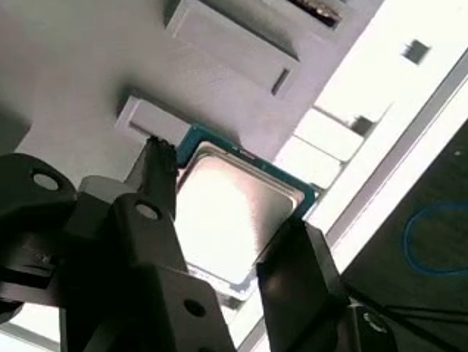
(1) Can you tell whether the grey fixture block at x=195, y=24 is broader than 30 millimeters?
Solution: No.
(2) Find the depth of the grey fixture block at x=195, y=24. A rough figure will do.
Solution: 239 millimeters.
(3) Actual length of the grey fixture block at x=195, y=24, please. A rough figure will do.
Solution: Around 56 millimeters long.
